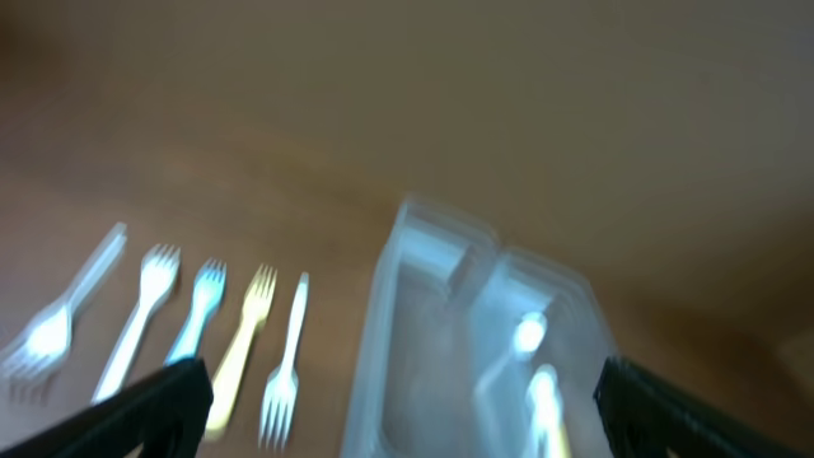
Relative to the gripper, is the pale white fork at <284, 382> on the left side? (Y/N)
Y
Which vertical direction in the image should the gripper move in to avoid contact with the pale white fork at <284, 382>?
Up
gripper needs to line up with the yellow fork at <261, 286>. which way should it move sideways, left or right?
Left
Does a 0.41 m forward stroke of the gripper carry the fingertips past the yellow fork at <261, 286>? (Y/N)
Y
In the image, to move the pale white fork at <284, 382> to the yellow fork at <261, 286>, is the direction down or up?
Up
